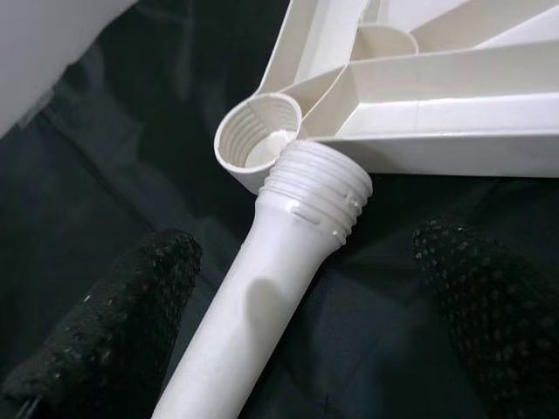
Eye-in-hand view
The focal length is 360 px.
(1) How far is the loose leg located at (280, 261) from where the picture was taken?
Solution: Roughly 17.9 cm from the viewpoint.
(2) Who is nearer to the camera, the surface at (120, 116) or the corner socket located at (258, 140)?
Solution: That's the corner socket located at (258, 140).
(3) how far is it the loose leg located at (280, 261) to the surface at (476, 189)
Solution: Roughly 11.2 cm.
(4) Say the depth of the surface at (476, 189).
Solution: Maybe 19.1 cm.
